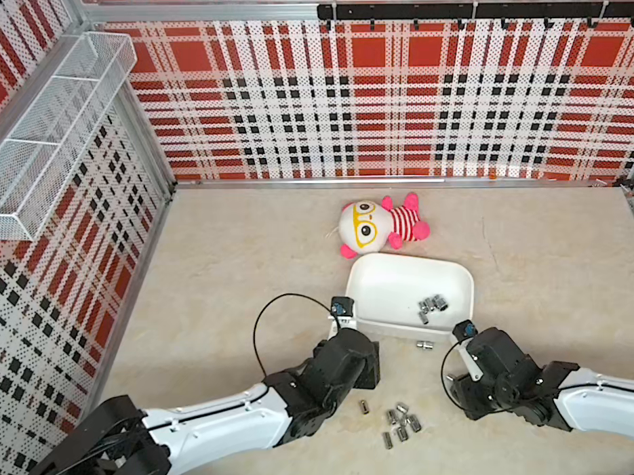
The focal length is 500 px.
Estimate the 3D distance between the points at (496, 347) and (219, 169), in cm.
87.4
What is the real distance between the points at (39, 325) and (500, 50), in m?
0.985
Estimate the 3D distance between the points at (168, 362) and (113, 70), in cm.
52.8
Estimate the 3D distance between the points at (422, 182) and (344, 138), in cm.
24.7
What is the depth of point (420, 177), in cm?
128.4
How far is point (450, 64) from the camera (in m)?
1.039
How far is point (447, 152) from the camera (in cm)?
124.9
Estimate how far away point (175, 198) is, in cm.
122.4
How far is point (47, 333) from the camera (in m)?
0.835
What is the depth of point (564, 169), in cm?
125.7
